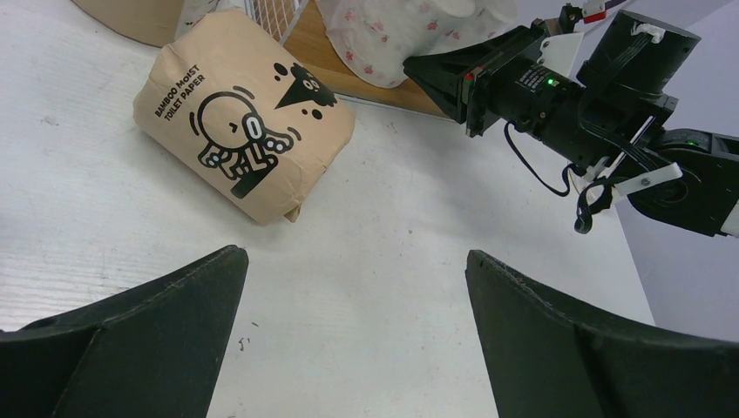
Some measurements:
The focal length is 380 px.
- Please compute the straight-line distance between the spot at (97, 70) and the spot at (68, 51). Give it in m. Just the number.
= 0.020
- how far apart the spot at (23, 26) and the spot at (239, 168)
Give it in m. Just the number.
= 0.182
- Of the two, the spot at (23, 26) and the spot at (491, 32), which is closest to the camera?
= spot at (23, 26)
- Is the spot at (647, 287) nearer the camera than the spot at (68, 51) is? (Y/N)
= N
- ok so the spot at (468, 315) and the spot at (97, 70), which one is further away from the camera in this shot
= spot at (468, 315)
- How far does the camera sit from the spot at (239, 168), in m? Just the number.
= 0.233
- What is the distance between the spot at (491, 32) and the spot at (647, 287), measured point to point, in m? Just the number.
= 0.611
